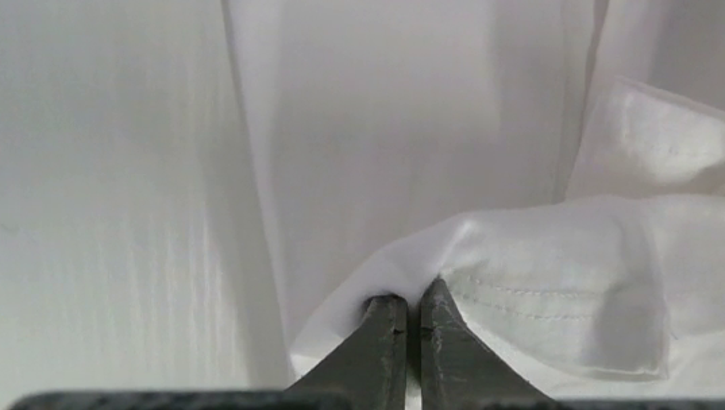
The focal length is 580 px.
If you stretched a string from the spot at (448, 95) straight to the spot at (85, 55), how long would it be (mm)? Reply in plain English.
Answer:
The distance from the spot at (448, 95) to the spot at (85, 55) is 119 mm.
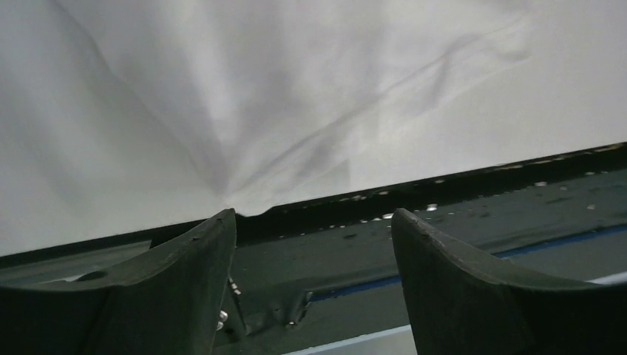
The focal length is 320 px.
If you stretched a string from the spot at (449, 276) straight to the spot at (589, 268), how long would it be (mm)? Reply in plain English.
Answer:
The distance from the spot at (449, 276) to the spot at (589, 268) is 272 mm.
